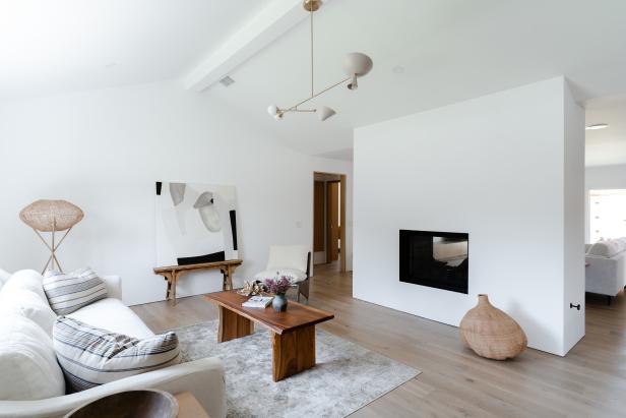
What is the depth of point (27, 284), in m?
2.73
